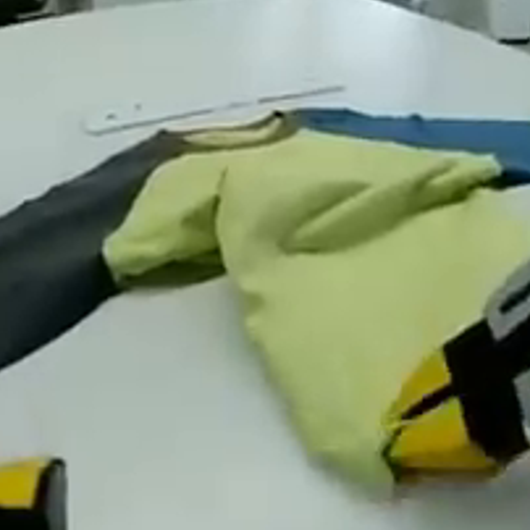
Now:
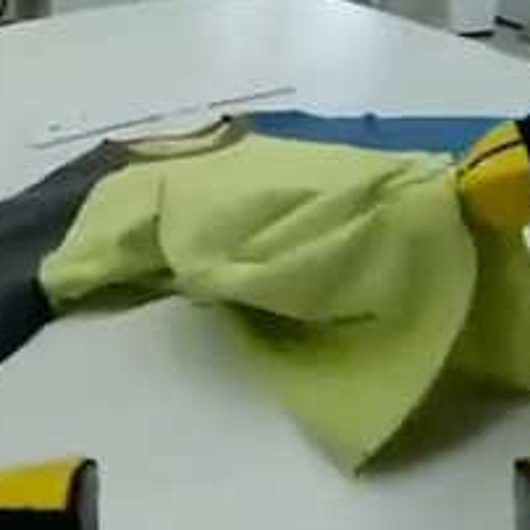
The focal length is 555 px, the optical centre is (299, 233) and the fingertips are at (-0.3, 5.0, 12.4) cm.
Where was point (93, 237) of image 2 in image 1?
[154, 218]
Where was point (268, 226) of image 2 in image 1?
[320, 215]
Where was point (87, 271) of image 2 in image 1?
[150, 250]
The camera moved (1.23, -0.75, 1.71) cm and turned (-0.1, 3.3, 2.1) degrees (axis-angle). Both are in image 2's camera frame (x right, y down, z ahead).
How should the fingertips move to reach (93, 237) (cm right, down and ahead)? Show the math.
Match in image 1: (154, 218)
Lens distortion: too large to triangulate
Depth by eye ≈ 32.3 cm
Right of the camera ≈ -12.6 cm
Down from the camera ≈ 0.2 cm
From the fingertips = (right, down, depth) − fingertips = (-12.6, 0.2, 32.3) − (-0.3, 5.0, 12.4) = (-12.3, -4.8, 19.9) cm
Would closing now pinch that exact spot? no
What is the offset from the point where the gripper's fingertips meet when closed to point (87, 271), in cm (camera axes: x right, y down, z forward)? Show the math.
Match in image 1: (150, 250)
Lens distortion: too large to triangulate
Depth by eye ≈ 28.6 cm
Right of the camera ≈ -11.5 cm
Down from the camera ≈ 2.1 cm
From the fingertips = (right, down, depth) − fingertips = (-11.5, 2.1, 28.6) − (-0.3, 5.0, 12.4) = (-11.2, -2.9, 16.2) cm
Would closing now pinch that exact spot? no
